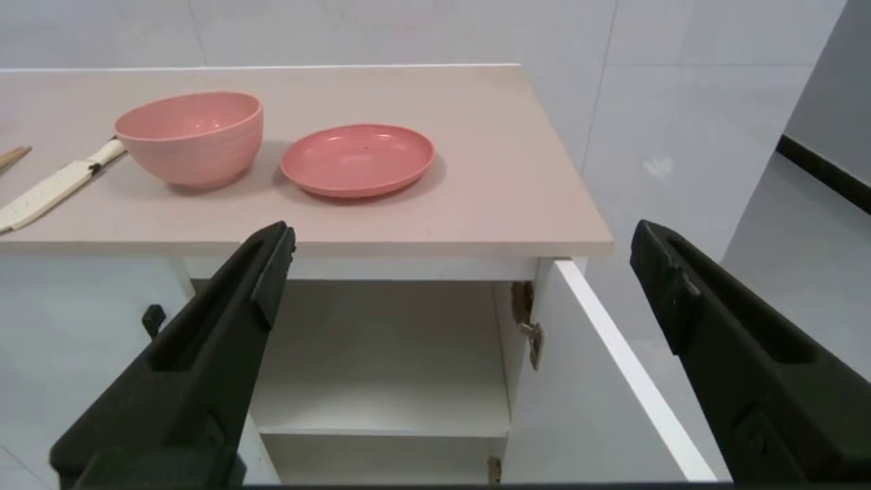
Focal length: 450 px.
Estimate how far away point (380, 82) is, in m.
0.777
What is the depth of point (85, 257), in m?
0.415
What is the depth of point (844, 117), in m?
1.680
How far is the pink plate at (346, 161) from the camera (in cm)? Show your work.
Actual size ~ 16.5 cm
Opposite edges: (282, 167), (434, 155)
Size in pixels = sqrt((434 - 282)**2 + (167 - 155)**2) = 152 px
Depth = focal length * actual size / size in pixels = 450 * 16.5 / 152 = 48.8 cm
